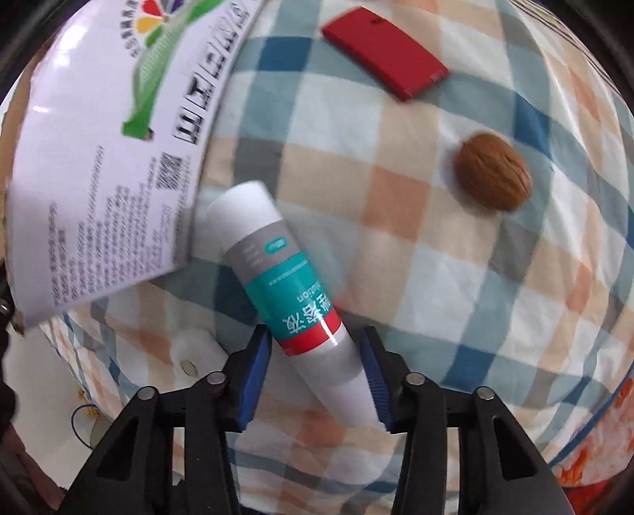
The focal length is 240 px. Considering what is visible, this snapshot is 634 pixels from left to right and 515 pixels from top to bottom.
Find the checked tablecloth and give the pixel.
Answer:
(455, 277)

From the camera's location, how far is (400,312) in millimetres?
131

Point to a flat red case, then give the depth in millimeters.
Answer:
(386, 65), 97 millimeters

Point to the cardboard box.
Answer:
[99, 158]

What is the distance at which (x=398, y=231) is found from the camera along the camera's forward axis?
4.81 inches

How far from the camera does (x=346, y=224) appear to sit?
12.6cm

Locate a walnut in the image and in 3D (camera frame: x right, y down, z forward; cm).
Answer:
(493,176), at (8.2, -4.3, 8.4)

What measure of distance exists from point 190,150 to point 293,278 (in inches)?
3.87

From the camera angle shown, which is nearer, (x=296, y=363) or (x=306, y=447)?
(x=296, y=363)

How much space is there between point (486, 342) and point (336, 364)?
98 millimetres

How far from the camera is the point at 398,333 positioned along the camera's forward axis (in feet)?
0.438

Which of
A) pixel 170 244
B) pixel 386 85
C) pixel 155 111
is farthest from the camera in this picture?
pixel 170 244

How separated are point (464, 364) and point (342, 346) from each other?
0.282 feet

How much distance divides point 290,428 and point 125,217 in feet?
0.593

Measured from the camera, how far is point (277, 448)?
17.1 cm

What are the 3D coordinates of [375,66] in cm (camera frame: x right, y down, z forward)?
(3.4, -11.3, 9.8)

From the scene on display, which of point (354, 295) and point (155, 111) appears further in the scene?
point (354, 295)

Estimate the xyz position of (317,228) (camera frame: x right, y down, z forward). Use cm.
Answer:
(0.2, -2.2, 12.9)

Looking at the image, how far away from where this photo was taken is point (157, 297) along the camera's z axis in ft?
0.537

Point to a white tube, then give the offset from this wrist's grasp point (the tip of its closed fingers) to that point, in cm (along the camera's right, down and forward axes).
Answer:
(293, 300), offset (-1.1, -2.2, -2.0)

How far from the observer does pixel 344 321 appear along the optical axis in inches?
5.41

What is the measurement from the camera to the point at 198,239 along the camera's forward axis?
146 mm
